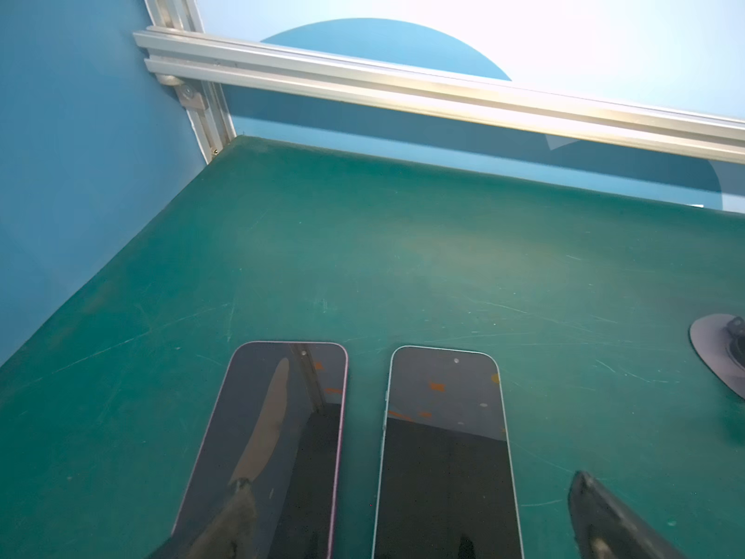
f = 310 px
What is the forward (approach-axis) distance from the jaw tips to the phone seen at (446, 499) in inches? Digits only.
1.6
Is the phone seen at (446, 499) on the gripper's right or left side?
right
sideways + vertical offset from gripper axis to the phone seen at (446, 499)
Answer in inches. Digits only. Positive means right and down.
(0.8, 2.6)
